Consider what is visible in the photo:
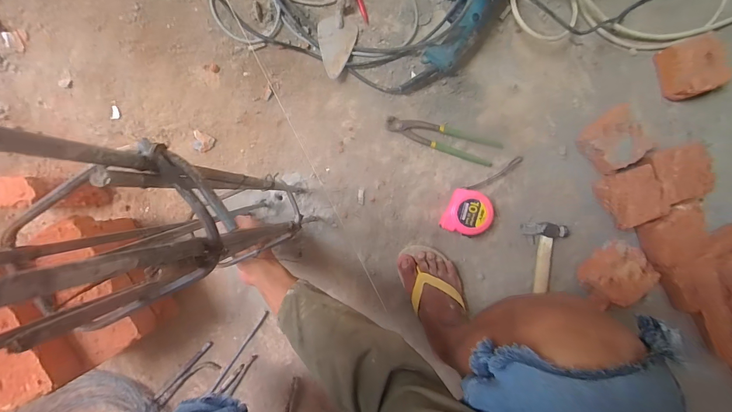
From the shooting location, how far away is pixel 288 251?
648 millimetres

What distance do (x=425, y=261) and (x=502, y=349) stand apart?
36.7cm

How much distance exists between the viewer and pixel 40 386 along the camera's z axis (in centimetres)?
44.5

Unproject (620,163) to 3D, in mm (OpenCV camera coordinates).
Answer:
(484, -82, 625)

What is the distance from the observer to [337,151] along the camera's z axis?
639 mm

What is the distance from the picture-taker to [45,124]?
0.611 m

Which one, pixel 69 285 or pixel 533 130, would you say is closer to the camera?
pixel 69 285

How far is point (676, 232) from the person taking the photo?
2.033 ft

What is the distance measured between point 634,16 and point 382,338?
787mm

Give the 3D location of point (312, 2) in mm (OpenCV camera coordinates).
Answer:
(-102, -383, 619)

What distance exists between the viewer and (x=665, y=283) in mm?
673

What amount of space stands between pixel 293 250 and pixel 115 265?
20.92 inches

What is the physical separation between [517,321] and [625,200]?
1.659ft

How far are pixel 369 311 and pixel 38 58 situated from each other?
0.788 meters

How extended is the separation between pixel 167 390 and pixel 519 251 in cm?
75.1

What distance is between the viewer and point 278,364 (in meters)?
0.654

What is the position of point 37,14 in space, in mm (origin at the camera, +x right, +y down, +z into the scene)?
(-603, -351, 604)

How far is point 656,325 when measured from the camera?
0.256m

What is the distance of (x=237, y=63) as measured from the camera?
62.0cm

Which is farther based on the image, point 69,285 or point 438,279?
point 438,279

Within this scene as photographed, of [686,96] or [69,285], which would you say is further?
[686,96]
